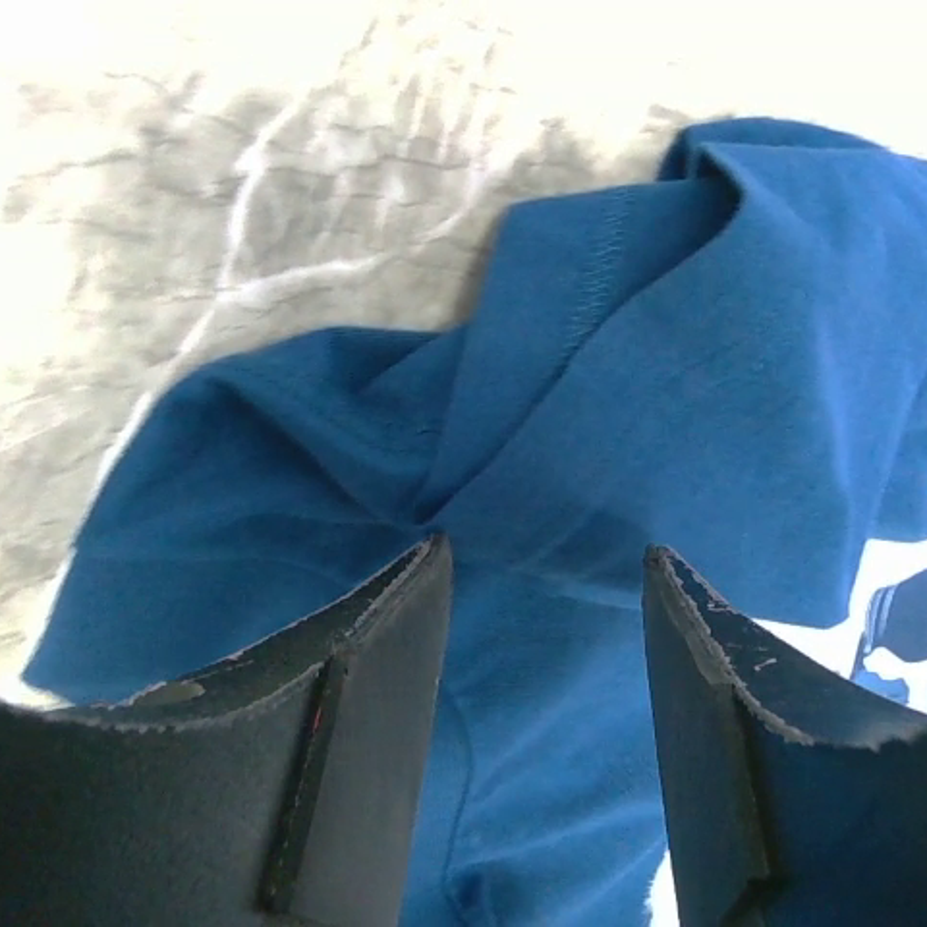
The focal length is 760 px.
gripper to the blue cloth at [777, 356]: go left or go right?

right

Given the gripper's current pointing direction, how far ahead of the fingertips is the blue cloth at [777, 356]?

1.6 in

